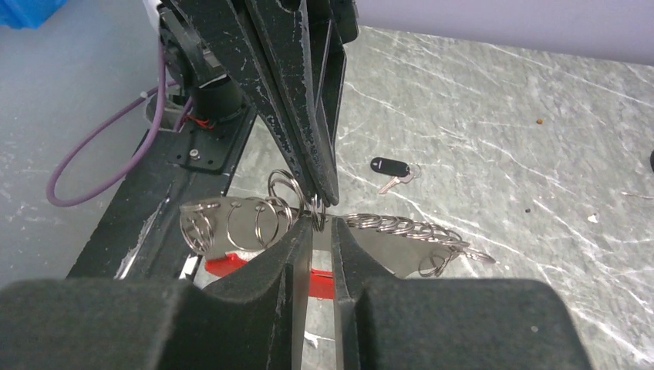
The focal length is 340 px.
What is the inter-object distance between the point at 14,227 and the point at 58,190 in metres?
0.053

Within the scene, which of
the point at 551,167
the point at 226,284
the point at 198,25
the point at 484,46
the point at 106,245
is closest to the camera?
the point at 226,284

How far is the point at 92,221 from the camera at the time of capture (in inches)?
14.20

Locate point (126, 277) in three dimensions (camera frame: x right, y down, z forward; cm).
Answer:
(-20.7, 9.4, 33.2)

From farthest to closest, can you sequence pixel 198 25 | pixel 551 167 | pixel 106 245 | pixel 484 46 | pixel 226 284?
pixel 484 46, pixel 551 167, pixel 106 245, pixel 198 25, pixel 226 284

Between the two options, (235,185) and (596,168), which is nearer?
(235,185)

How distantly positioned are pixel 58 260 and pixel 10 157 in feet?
0.553

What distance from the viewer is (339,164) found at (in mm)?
422

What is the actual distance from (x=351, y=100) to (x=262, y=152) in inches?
5.97

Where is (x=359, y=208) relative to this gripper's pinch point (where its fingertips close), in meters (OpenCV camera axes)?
(0.036, 0.010, 0.240)

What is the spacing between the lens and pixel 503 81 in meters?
0.521

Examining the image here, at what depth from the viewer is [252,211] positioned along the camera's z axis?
0.150m

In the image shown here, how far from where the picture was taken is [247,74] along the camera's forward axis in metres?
0.117

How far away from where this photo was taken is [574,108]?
49.6 centimetres

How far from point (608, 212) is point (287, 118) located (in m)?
0.450

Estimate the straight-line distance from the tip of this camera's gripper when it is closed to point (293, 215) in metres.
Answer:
0.013

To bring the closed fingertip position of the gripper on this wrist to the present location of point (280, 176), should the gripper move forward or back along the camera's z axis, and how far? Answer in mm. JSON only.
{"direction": "forward", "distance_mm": 258}

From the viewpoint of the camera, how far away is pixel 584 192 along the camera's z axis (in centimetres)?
41.6

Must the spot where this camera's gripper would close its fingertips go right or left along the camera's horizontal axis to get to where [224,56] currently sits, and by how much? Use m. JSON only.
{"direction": "left", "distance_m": 0.032}

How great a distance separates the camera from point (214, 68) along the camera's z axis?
13.68 inches

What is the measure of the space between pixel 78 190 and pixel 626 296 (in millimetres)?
613

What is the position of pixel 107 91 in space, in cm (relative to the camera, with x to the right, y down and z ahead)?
(-31.7, -12.9, 46.6)

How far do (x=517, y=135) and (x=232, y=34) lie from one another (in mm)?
456

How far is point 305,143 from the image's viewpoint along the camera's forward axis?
0.127 m

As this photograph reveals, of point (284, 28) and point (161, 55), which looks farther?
point (161, 55)

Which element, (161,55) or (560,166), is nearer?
(161,55)

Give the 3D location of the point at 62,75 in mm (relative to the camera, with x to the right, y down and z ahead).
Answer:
(-391, -155, 479)
